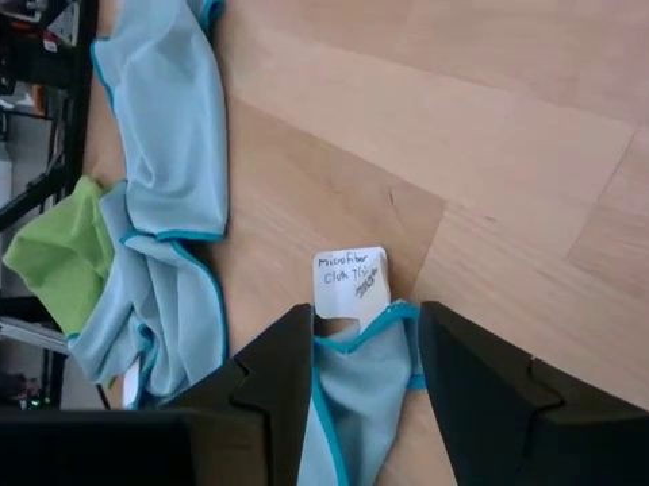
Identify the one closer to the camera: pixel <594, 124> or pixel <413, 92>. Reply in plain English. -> Pretty sure it's pixel <594, 124>.
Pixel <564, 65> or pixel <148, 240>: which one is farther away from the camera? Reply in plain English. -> Pixel <148, 240>.
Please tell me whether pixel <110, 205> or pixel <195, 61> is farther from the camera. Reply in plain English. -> Pixel <110, 205> is further.
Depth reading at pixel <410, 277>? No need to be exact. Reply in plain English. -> Around 20 cm.
